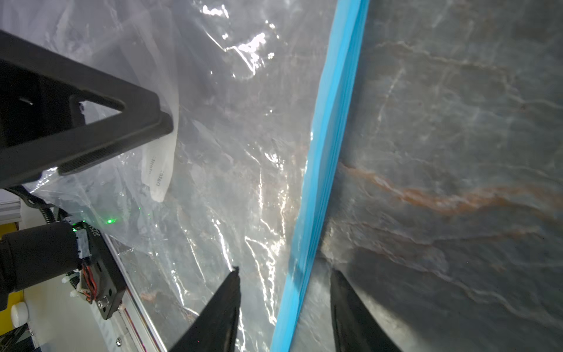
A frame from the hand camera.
farther object (the zipper at [329, 137] | the spot at pixel [197, 95]) = spot at pixel [197, 95]
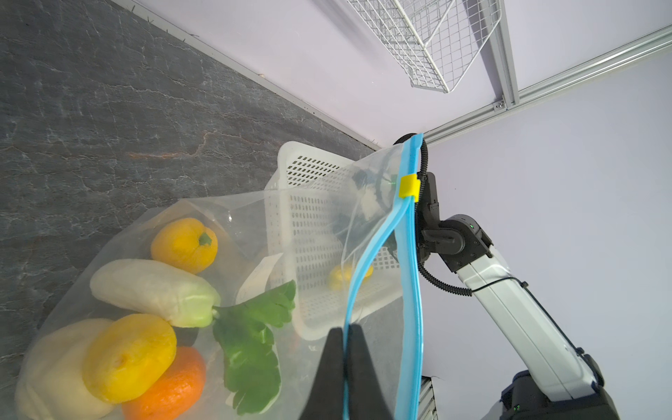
farther object (the spot at pixel [577, 312] | the lemon at [128, 357]) = spot at pixel [577, 312]
